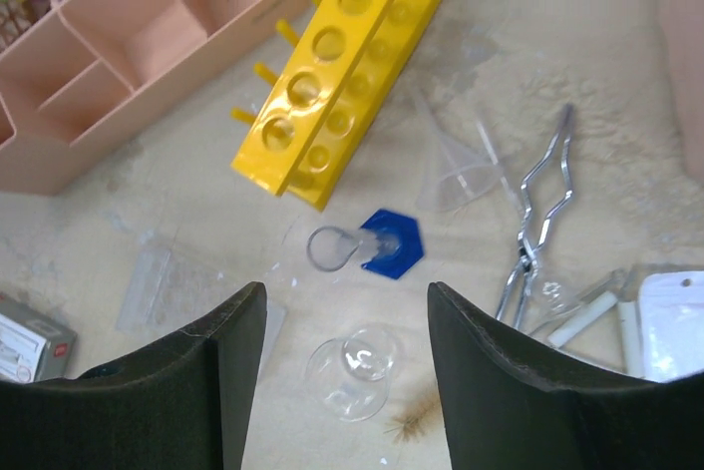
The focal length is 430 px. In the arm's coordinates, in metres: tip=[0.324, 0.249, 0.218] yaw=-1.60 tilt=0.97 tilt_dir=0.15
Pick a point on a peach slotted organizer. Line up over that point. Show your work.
Peach slotted organizer: at (51, 77)
Where the gripper would land: (415, 278)
Offset right in the picture: about -0.306 m
Offset up in the picture: about 0.175 m
Picture right, in the arm's axes = (cos(yaw), sin(yaw)) = (cos(-1.60), sin(-1.60)) = (-0.029, -1.000)
Picture up, in the arm's axes = (-sin(yaw), cos(yaw)) = (1.000, -0.029)
Move = offset right * picture right + offset up * picture up = -0.306 * (-0.029, -1.000) + 0.175 * (1.000, -0.029) = (0.184, 0.301) m
New position = tip + move = (0.324, 0.249) + (0.184, 0.301) = (0.508, 0.550) m
Distance to move = sqrt(0.184^2 + 0.301^2) = 0.353 m
Lined up before the move (within 0.02 m)? 0.353 >= 0.02, so no
